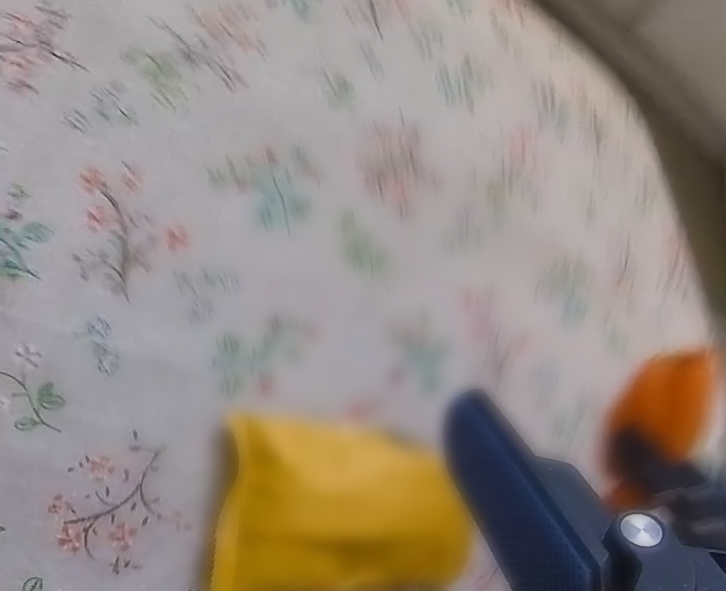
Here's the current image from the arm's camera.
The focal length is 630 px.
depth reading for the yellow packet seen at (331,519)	24.8 centimeters
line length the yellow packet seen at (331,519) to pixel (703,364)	16.1 centimeters
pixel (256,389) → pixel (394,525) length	8.6 centimeters
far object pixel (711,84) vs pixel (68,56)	Pixel (711,84)
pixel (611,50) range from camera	103.0 centimeters
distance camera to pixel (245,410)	26.0 centimeters
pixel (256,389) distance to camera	26.5 centimeters
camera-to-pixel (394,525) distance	26.3 centimeters
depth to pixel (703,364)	22.5 centimeters
